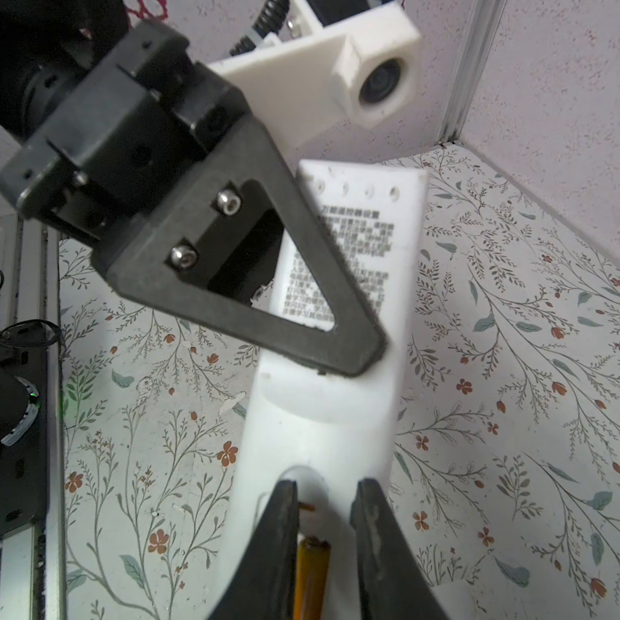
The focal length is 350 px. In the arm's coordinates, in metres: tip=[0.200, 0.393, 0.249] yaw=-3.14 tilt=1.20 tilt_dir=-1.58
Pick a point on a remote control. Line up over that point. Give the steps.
Remote control: pixel (329, 424)
Spot straight below the gripper: (324, 498)
Error right in the picture: about 0.001 m
Error up in the picture: about 0.016 m
Picture right, in the arm's axes = (cos(yaw), sin(yaw)) = (cos(-3.14), sin(-3.14)) = (-1.000, -0.002)
Picture up, in the arm's axes = (-sin(yaw), cos(yaw)) = (0.002, -1.000)
Move = error right * picture right + error up * picture up = 0.001 * (-1.000, -0.002) + 0.016 * (0.002, -1.000) = (-0.001, -0.016) m
Target = tip + move = (0.200, 0.393) + (-0.001, -0.016) = (0.199, 0.377) m
Length of the move = sqrt((-0.001)^2 + (-0.016)^2) = 0.016 m
Lined up before the move (within 0.02 m)? 0.016 < 0.02, so yes
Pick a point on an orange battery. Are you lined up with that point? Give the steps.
Orange battery: pixel (311, 569)
Spot straight below the gripper: (324, 498)
Error right in the picture: about -0.003 m
Error up in the picture: about -0.014 m
Picture right, in the arm's axes = (cos(yaw), sin(yaw)) = (cos(-3.14), sin(-3.14)) = (-1.000, -0.002)
Picture up, in the arm's axes = (-sin(yaw), cos(yaw)) = (0.002, -1.000)
Move = error right * picture right + error up * picture up = -0.003 * (-1.000, -0.002) + (-0.014) * (0.002, -1.000) = (0.003, 0.014) m
Target = tip + move = (0.200, 0.393) + (0.003, 0.014) = (0.203, 0.407) m
Length of the move = sqrt(0.003^2 + 0.014^2) = 0.014 m
Lined up (within 0.02 m)? 0.014 < 0.02, so yes
